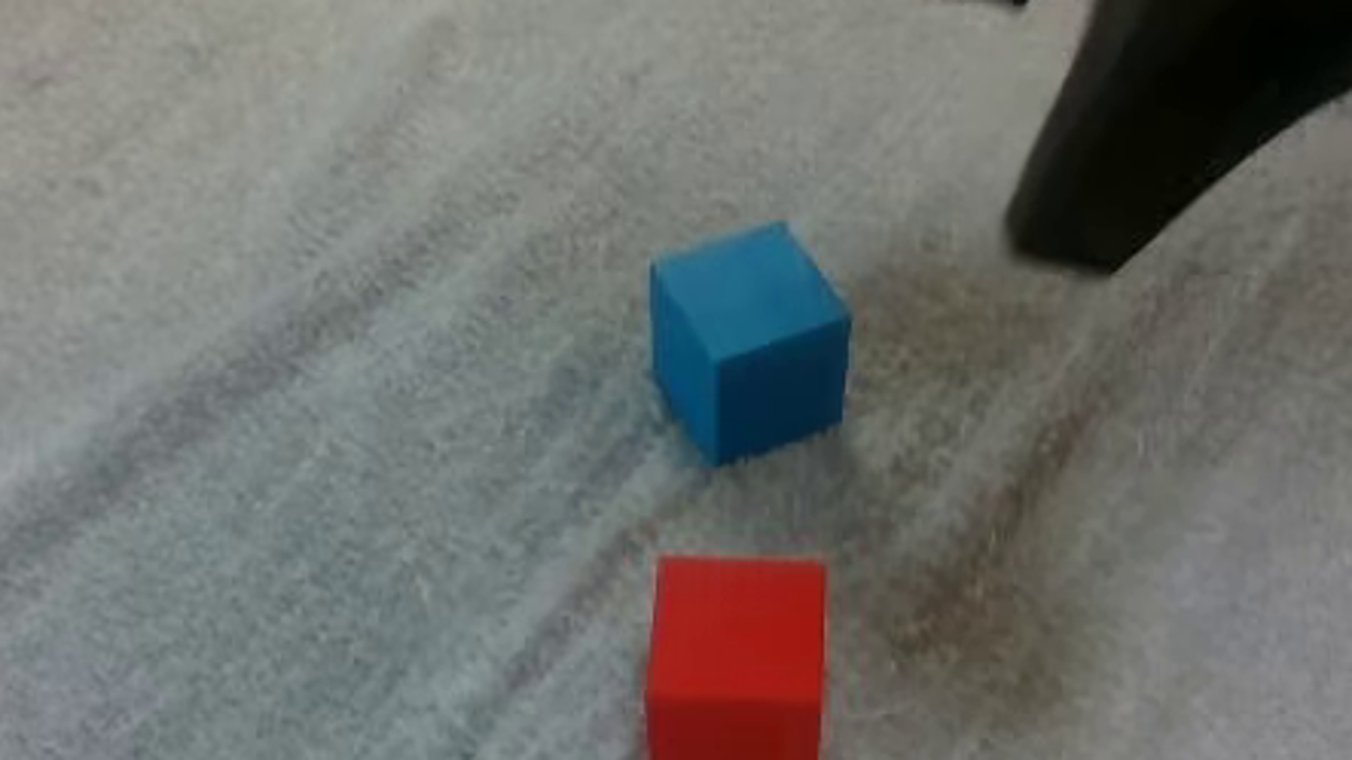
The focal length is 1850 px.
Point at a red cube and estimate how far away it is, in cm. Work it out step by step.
Pixel: (737, 679)
Edge pixels: (648, 670), (821, 679)
Apparent span = √((821 − 648)² + (679 − 670)²) = 173 px
True span ≈ 3.5 cm
Distance from the camera = focal length × true span ÷ apparent span = 1850 × 3.5 ÷ 173 = 37.4 cm
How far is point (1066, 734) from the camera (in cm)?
41.0
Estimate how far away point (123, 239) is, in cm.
47.4
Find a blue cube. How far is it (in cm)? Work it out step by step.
Pixel: (749, 325)
Edge pixels: (716, 243), (786, 441)
Apparent span = √((786 − 716)² + (441 − 243)²) = 210 px
True span ≈ 5.1 cm
Distance from the camera = focal length × true span ÷ apparent span = 1850 × 5.1 ÷ 210 = 44.9 cm
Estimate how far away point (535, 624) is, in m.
0.416
